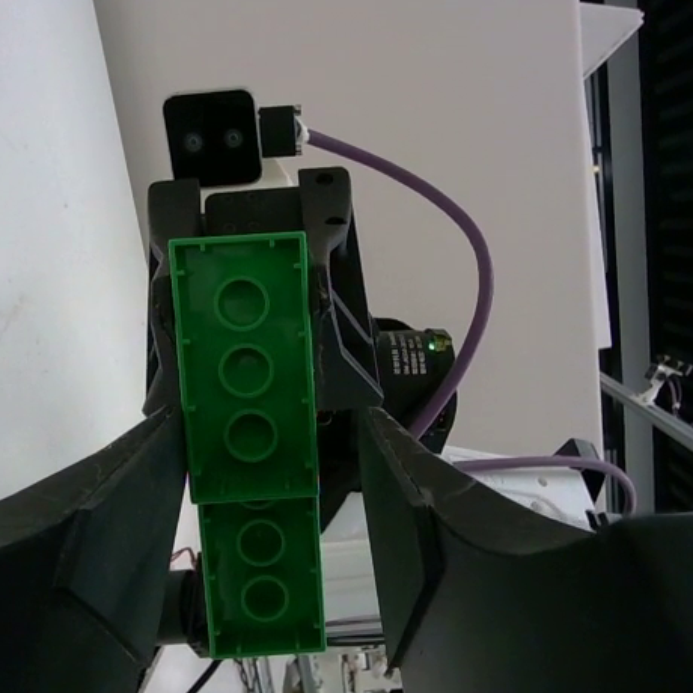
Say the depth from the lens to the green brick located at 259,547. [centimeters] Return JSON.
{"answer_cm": 15.5}
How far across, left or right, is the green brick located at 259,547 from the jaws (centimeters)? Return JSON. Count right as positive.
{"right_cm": -0.6}
